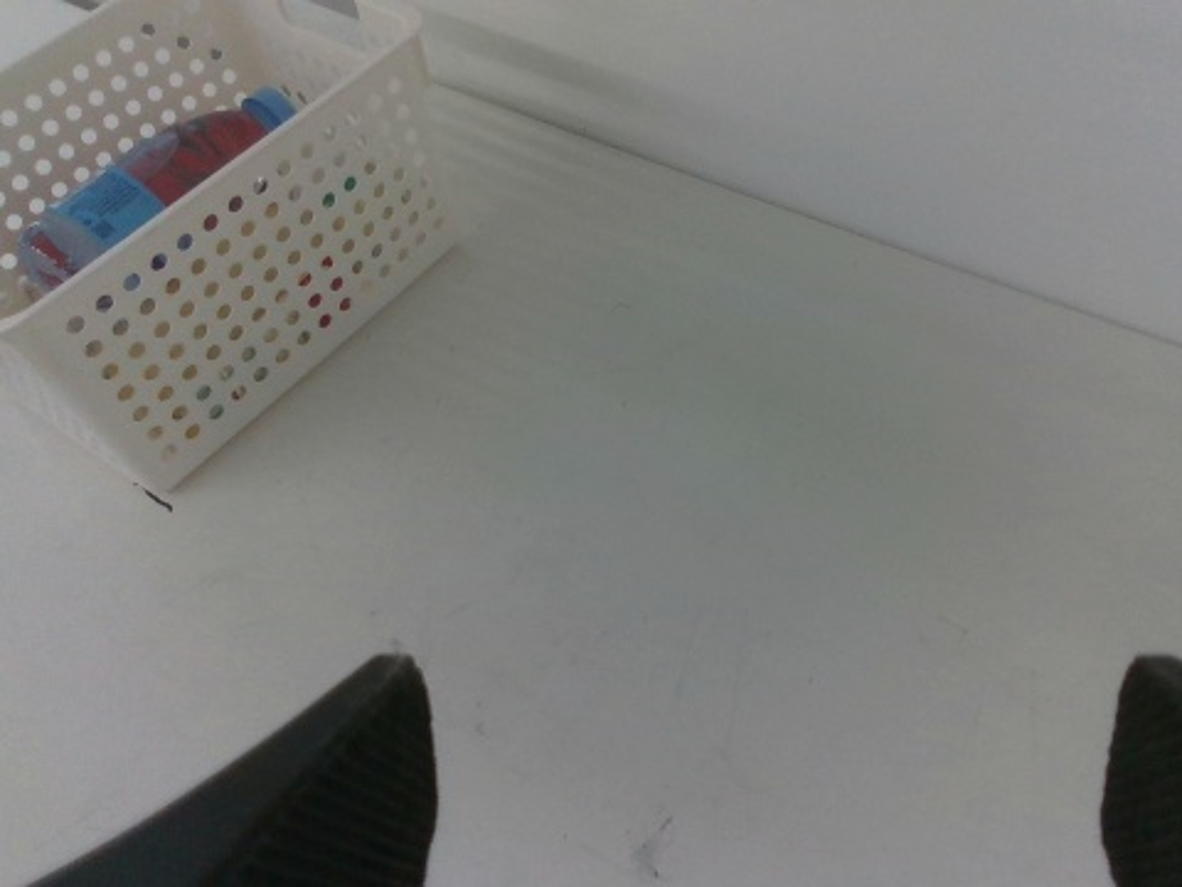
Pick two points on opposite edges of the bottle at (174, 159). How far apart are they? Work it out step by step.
True size ≈ 16.7 cm
Endpoints: (24, 267), (272, 89)
Apparent size = √((272 - 24)² + (267 - 89)²) = 305 px
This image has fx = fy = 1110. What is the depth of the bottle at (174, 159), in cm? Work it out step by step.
Depth = focal length · true size / apparent size = 1110 · 16.7 / 305 = 60.8 cm
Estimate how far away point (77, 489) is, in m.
0.592
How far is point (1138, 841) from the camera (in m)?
0.110
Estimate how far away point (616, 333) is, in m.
0.629
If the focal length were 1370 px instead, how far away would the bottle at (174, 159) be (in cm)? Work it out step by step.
Depth = focal length · true size / apparent size = 1370 · 16.7 / 305 = 75.0 cm
